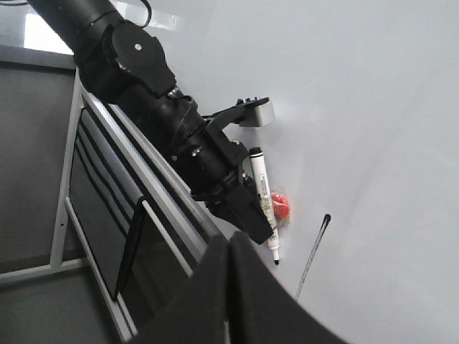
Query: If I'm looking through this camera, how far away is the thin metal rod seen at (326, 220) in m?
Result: Around 0.360m.
